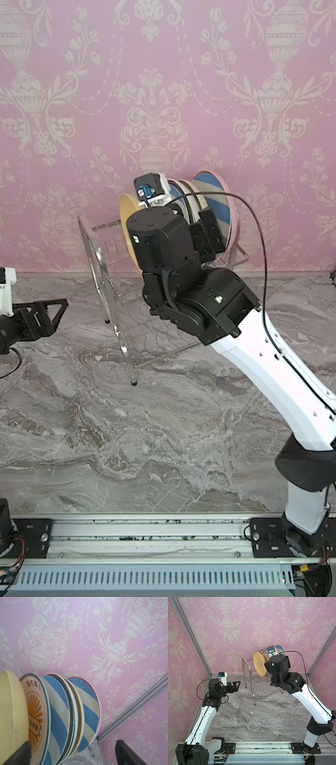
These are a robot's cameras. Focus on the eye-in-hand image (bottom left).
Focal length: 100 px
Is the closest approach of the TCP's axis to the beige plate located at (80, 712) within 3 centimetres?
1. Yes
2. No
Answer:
2.
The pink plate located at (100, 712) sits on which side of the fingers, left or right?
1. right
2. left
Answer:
1.
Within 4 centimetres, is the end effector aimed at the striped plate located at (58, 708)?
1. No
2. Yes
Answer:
1.
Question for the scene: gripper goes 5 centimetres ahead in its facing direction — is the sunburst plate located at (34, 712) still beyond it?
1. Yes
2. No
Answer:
1.
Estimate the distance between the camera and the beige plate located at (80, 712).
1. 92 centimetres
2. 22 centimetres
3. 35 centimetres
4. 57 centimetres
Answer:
2.
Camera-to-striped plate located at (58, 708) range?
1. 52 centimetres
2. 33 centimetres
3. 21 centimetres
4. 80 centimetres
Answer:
3.
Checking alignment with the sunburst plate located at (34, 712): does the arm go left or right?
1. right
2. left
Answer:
2.
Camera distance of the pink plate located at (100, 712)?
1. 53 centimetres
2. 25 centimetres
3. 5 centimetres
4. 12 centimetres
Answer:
2.
